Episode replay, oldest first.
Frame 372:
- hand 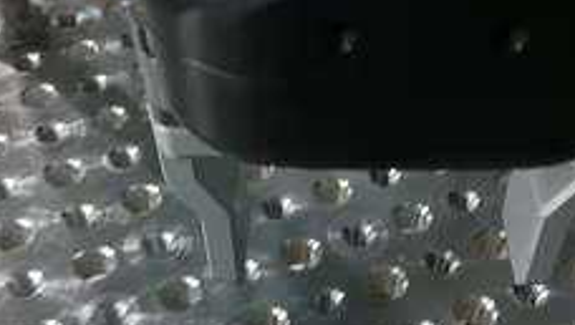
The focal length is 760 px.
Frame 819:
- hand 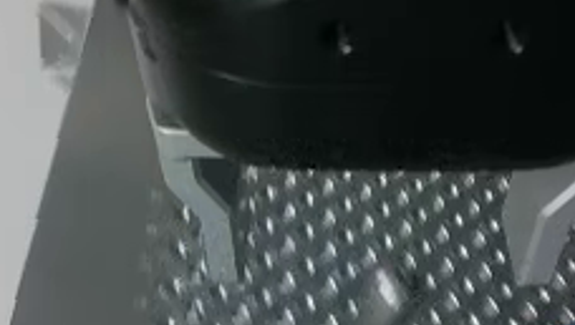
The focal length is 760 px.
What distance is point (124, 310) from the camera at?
around 326 millimetres
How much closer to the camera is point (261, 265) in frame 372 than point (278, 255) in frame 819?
192 millimetres
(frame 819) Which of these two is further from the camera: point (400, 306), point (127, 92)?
point (127, 92)
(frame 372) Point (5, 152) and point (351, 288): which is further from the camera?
point (5, 152)
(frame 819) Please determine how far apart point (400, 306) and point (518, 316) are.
around 216 millimetres
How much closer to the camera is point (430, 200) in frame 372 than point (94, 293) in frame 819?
147 millimetres
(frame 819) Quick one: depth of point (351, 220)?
around 382 millimetres
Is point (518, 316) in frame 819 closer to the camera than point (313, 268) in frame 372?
no
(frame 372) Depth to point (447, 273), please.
around 168 millimetres
